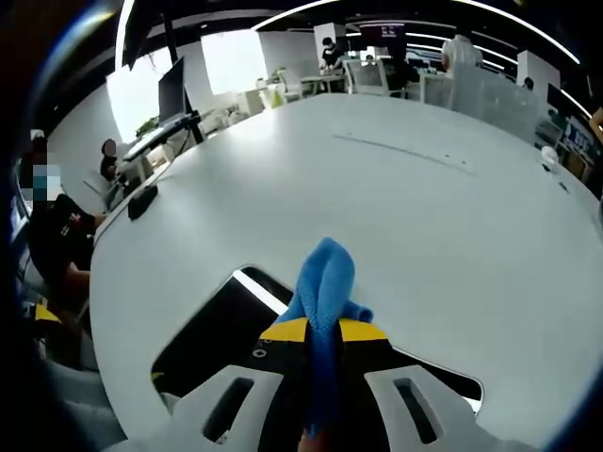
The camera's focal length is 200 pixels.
What margin of depth does pixel (212, 104) have over the blue cleaning cloth located at (323, 282)? [cm] Just the number.
Answer: 335.6
What margin of depth does pixel (444, 110) have over pixel (290, 190)? [cm] Just the number.
Answer: 31.6
What margin of depth does pixel (193, 184) have over the white table located at (424, 217)? [cm] Just the number.
Answer: 13.1
What margin of depth does pixel (233, 107) have over pixel (226, 259)? [cm] Just the number.
Answer: 362.9
Give me the depth of pixel (339, 155). [cm] Just the number.
Answer: 30.3
